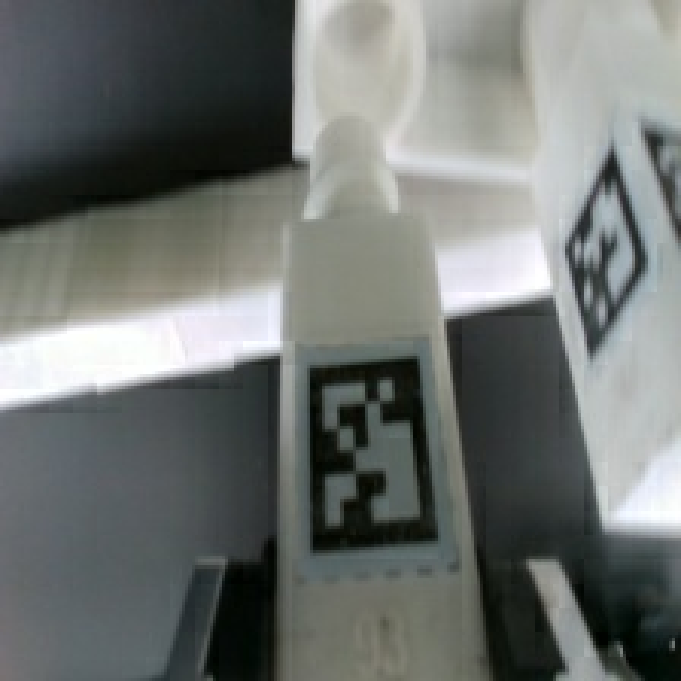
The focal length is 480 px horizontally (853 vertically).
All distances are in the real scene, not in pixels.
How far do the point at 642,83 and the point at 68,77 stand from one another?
0.162 metres

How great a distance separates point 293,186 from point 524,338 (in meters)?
0.125

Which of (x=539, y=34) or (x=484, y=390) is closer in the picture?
(x=539, y=34)

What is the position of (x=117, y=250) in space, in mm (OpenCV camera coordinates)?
(-80, -17, 168)

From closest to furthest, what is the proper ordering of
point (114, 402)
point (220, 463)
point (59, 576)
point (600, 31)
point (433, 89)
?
point (600, 31) → point (433, 89) → point (114, 402) → point (220, 463) → point (59, 576)

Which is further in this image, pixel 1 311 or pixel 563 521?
pixel 563 521

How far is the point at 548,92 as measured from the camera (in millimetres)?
131

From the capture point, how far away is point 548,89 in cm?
13.1

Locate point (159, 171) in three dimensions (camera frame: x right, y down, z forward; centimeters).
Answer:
(-6.6, -3.3, 17.1)

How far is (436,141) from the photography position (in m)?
0.140

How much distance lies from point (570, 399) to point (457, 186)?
13.8 cm

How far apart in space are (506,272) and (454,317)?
0.063m

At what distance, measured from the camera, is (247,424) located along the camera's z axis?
248 mm

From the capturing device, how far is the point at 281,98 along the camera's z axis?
16.0 centimetres

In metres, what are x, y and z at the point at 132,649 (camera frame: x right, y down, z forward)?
(-0.165, 0.137, 0.374)

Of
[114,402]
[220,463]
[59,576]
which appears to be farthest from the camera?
[59,576]

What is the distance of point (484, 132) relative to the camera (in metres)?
0.145

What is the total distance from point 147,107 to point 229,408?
103mm

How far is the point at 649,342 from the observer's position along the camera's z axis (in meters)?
0.096

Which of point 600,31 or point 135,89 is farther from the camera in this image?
point 135,89

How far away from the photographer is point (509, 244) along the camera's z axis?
153 millimetres

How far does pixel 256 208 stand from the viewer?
16.7cm

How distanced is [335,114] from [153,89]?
2.57 inches
